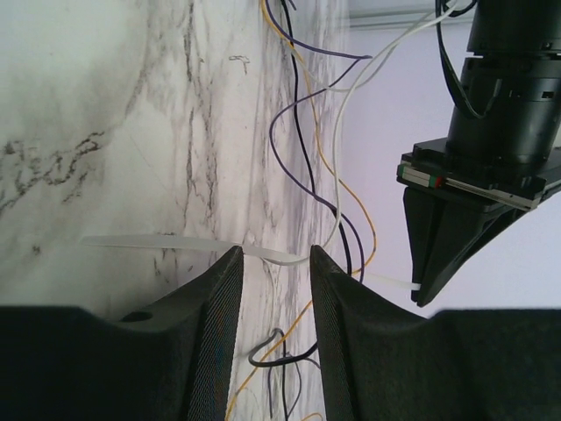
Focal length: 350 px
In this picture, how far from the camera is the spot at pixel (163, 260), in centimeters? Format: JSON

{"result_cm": 12.3}

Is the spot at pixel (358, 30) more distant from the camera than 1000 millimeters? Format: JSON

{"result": false}

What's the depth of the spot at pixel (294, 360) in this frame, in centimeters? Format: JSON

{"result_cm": 18.7}

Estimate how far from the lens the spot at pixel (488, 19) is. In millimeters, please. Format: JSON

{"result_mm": 181}

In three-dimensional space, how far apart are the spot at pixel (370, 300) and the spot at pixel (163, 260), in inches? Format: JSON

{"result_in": 2.9}

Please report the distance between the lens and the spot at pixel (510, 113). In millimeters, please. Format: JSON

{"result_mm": 184}

